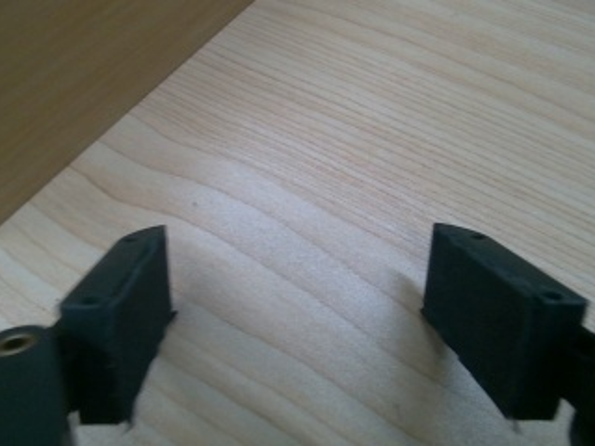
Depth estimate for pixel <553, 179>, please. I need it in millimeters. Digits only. 133
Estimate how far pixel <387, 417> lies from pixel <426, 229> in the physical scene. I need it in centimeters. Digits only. 5.3
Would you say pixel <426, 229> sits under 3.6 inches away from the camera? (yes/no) no
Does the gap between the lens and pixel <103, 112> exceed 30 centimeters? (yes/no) no
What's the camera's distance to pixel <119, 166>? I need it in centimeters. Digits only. 12.4
